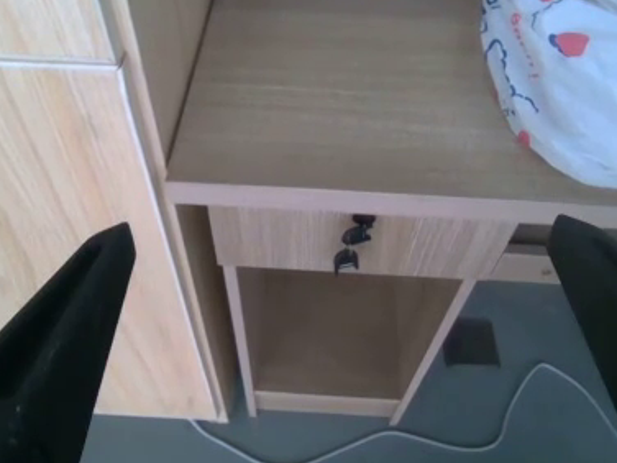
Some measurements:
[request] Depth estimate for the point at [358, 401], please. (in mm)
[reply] 966 mm
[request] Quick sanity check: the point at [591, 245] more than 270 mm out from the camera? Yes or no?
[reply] no
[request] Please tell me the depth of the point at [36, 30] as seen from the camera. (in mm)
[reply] 359 mm
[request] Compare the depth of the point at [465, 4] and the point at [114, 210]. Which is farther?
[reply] the point at [465, 4]
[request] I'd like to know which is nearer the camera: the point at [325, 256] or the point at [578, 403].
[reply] the point at [325, 256]
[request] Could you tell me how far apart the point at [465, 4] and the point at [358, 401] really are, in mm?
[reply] 661 mm
